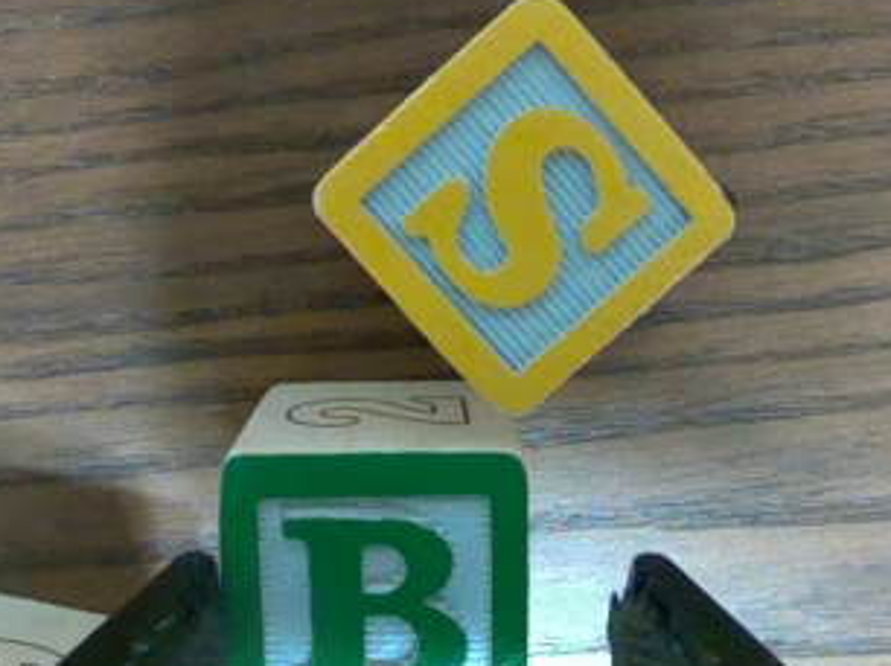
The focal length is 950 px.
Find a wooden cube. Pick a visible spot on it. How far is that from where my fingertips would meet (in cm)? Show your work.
Where the fingertips would meet: at (402, 608), depth ≈ 9.5 cm
Wooden cube: at (377, 478), depth ≈ 9.1 cm
Forward = object depth - fingertip depth = 9.1 - 9.5 = -0.4 cm
Right of the fingertips ≈ -0.2 cm
Down from the fingertips ≈ -1.4 cm
Total distance = √(forward² + right² + down²) = √((-0.4)² + (-0.2)² + (-1.4)²) = 1.5 cm
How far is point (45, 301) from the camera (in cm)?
12.0
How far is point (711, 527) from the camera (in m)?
0.122
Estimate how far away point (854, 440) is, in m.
0.120
